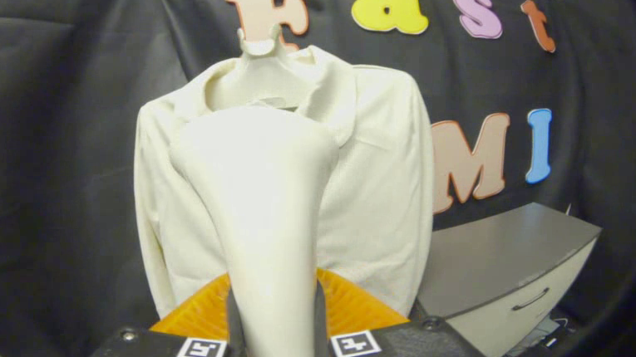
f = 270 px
Could you estimate how far the garment steamer located at [261, 210] is from the camera?
Answer:
0.109 meters.
Along the viewing direction, how far away is the shirt located at [381, 193]?
Answer:
0.322 meters.
How far is the point at [55, 170] from the point at [214, 35]?
Answer:
0.577 meters.
